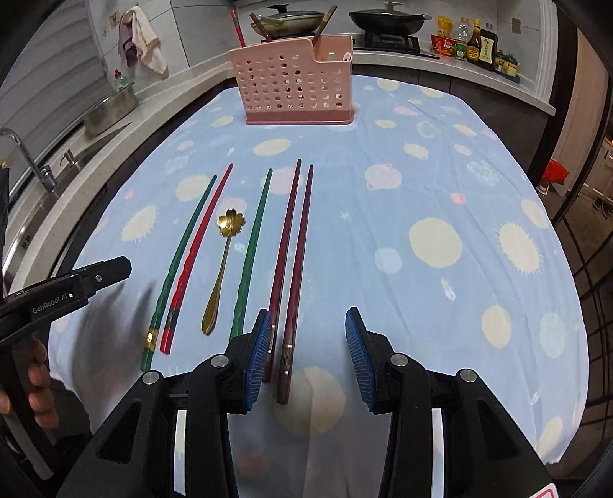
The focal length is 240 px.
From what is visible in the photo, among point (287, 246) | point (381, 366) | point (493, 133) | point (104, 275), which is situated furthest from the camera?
point (493, 133)

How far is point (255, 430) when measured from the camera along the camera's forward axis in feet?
0.40

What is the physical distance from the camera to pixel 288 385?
138 millimetres

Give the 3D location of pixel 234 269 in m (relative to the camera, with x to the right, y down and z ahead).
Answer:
(-0.062, 0.010, 0.194)

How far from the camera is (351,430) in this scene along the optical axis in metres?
0.12

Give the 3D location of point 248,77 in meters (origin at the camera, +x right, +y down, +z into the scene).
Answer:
(-0.093, -0.281, 0.284)

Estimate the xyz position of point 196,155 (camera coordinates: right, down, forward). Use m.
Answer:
(-0.174, -0.159, 0.317)

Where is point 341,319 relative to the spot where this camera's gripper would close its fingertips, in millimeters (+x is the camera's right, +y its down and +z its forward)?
(22, 7, 31)

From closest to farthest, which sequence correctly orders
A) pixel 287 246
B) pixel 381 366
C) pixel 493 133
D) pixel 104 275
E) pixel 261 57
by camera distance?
pixel 381 366 < pixel 104 275 < pixel 287 246 < pixel 261 57 < pixel 493 133

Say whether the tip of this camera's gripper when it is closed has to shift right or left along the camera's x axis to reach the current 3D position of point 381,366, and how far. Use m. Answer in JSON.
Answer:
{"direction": "right", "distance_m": 0.026}

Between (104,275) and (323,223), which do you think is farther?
(323,223)

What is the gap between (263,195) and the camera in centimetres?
24.1

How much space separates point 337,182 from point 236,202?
0.356 ft

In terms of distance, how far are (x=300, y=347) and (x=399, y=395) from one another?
95 millimetres

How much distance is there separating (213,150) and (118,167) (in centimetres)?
24.0

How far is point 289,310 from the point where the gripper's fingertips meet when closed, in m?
0.04

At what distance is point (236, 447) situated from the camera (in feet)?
0.37

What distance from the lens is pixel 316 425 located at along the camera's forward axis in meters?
0.12

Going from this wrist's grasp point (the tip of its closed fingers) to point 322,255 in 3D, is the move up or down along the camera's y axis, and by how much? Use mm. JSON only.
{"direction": "up", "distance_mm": 38}

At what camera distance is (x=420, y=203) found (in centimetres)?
21.3

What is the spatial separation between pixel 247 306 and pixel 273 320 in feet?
0.08

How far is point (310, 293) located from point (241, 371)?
4.04 inches

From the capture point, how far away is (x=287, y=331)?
0.521 feet

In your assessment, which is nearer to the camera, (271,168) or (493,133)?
(271,168)

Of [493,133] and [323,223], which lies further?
[493,133]

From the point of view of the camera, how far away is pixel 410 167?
246 millimetres

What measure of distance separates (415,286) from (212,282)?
163 millimetres
